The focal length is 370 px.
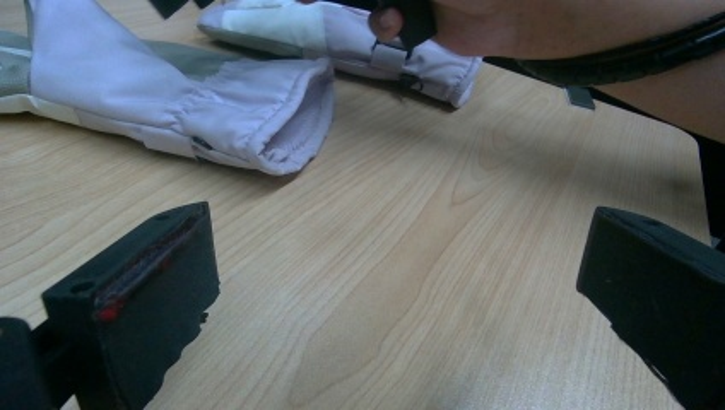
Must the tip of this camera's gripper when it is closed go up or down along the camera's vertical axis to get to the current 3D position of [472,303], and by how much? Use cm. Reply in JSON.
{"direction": "down", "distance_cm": 3.3}

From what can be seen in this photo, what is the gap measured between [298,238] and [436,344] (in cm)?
7.4

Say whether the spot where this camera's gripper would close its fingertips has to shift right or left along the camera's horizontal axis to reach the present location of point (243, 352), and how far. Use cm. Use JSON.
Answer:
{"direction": "left", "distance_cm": 5.0}

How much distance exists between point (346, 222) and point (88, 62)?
157 mm

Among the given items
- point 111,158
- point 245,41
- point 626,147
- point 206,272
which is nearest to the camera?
point 206,272

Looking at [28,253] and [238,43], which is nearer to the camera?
[28,253]

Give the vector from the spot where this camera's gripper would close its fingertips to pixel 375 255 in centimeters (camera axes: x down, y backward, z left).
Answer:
(1.5, -5.3, 0.4)

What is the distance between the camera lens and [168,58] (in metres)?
0.23

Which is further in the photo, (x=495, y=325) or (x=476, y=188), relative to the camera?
(x=476, y=188)

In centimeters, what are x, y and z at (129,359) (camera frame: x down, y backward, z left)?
(2.5, -5.9, 3.8)

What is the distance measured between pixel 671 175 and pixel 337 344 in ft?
0.88

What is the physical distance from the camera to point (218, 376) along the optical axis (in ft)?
0.39

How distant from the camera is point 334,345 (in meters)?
0.13

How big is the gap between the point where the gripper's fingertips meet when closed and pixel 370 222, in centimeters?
6.9

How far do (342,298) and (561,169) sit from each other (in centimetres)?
18.0

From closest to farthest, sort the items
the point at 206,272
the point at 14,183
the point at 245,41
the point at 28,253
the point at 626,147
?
the point at 206,272 → the point at 28,253 → the point at 14,183 → the point at 626,147 → the point at 245,41

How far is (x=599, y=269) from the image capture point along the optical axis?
8.4 centimetres

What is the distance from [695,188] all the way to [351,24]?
27.3 centimetres

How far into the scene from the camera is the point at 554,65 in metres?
0.20

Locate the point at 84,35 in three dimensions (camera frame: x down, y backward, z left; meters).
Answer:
(-0.090, -0.195, 0.147)

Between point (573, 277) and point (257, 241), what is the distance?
146 mm

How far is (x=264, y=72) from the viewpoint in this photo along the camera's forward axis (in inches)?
8.15

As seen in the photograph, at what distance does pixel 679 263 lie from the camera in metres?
0.06

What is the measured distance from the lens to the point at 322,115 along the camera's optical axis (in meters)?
0.23

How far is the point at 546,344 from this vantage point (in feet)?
0.47

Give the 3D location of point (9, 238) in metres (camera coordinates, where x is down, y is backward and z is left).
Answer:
(0.013, -0.148, 0.142)
